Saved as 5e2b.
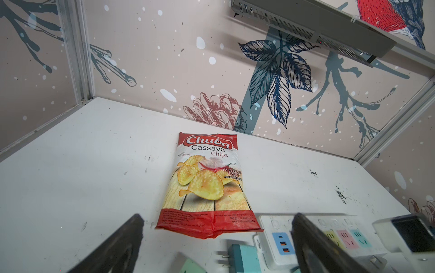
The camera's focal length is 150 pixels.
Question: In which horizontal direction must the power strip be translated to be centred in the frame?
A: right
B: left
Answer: B

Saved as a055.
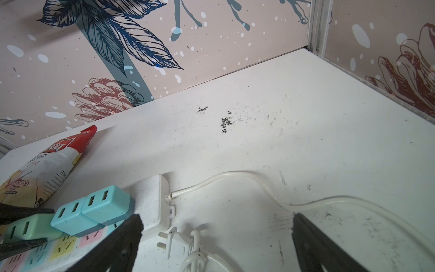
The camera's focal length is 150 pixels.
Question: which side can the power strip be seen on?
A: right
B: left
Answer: B

